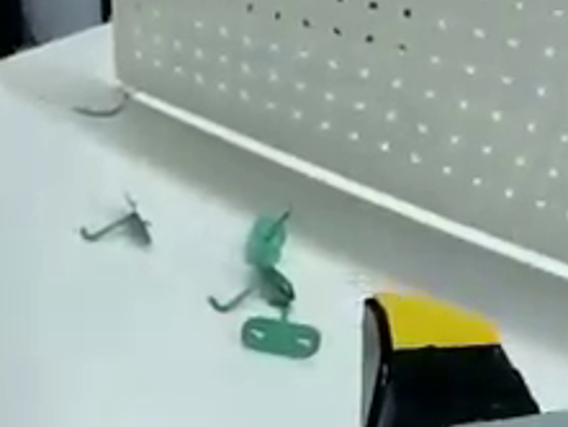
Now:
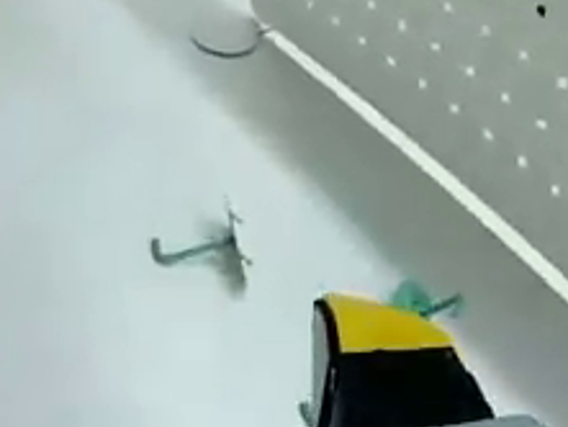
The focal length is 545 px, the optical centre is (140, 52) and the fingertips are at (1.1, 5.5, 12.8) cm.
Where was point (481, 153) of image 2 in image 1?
[341, 146]
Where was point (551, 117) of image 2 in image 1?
[390, 107]
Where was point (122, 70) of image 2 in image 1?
[30, 137]
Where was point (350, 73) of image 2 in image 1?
[206, 109]
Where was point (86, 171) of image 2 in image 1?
[21, 205]
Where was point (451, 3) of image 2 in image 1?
[282, 44]
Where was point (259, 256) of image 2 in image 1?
[162, 241]
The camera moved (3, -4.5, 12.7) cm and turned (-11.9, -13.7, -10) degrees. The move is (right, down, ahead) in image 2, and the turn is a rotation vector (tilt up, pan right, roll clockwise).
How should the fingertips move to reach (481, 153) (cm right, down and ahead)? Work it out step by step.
Same point in image 1: (341, 146)
Lens distortion: too large to triangulate
Depth ≈ 25.7 cm
Right of the camera ≈ 19.0 cm
Down from the camera ≈ 5.6 cm
From the fingertips = (right, down, depth) − fingertips = (19.0, 5.6, 25.7) − (1.1, 5.5, 12.8) = (17.9, 0.1, 12.9) cm
Between the fingers? no
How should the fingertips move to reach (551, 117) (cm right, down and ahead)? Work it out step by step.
Same point in image 1: (390, 107)
Lens distortion: too large to triangulate
Depth ≈ 21.2 cm
Right of the camera ≈ 20.4 cm
Down from the camera ≈ 3.2 cm
From the fingertips = (right, down, depth) − fingertips = (20.4, 3.2, 21.2) − (1.1, 5.5, 12.8) = (19.3, -2.3, 8.4) cm
Between the fingers? no
